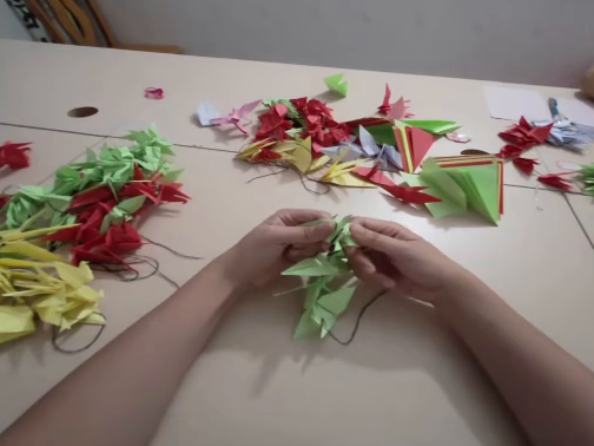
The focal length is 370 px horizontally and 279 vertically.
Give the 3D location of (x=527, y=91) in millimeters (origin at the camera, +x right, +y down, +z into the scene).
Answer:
(546, -410, 829)

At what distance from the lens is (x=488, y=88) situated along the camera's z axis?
81.9cm

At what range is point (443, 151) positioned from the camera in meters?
0.611

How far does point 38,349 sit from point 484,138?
0.728 m

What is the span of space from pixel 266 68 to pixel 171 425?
0.901 meters

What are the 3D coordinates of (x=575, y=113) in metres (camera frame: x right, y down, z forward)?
(0.587, -0.305, 0.746)

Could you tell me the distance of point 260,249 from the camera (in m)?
0.340

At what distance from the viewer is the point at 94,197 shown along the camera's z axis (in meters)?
0.449

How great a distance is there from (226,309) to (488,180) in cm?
37.9

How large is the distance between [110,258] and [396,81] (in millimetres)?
746

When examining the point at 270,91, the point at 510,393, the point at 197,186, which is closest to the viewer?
the point at 510,393

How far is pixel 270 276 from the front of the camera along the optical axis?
0.373 m

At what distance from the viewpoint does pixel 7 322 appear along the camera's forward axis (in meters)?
0.344

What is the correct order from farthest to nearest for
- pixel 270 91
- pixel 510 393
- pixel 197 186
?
pixel 270 91
pixel 197 186
pixel 510 393

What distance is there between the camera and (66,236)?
1.394ft

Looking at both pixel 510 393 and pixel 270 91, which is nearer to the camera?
pixel 510 393

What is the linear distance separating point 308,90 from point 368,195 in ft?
1.359

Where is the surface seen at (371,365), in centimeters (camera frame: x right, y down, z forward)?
(6.3, 15.8, 33.9)

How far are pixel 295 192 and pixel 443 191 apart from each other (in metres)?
0.201

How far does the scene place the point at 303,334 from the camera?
1.156 ft

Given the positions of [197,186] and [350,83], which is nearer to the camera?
[197,186]

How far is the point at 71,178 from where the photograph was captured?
0.448 metres
